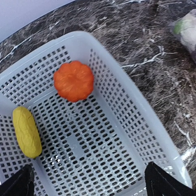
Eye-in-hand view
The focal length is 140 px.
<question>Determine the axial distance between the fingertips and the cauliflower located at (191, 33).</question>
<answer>Approximately 22.7 cm</answer>
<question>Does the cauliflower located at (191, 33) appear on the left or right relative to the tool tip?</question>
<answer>Right</answer>
